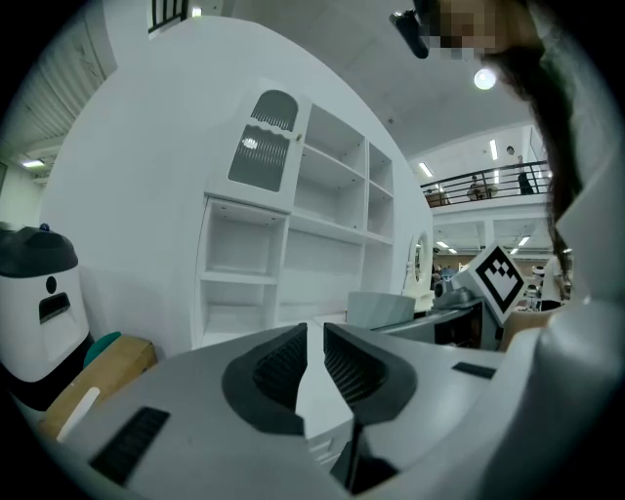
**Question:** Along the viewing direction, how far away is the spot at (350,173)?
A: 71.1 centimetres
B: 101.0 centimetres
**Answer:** A

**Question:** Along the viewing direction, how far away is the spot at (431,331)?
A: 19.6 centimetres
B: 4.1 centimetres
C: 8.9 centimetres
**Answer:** C

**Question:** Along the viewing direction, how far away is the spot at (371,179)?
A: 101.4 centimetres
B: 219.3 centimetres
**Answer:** A

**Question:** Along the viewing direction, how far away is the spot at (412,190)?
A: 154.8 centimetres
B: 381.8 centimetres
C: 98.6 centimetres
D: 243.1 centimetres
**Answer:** A

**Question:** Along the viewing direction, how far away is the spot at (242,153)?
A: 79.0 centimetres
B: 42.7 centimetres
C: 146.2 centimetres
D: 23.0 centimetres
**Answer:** B

